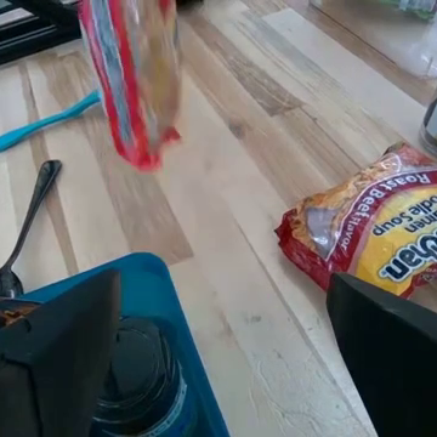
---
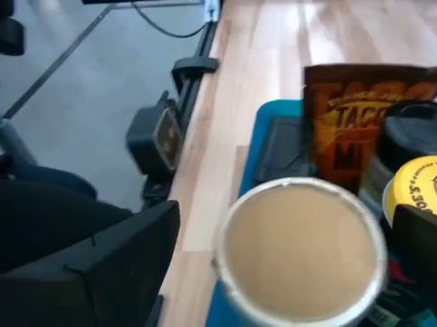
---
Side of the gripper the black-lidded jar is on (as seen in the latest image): right
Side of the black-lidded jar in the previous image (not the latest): left.
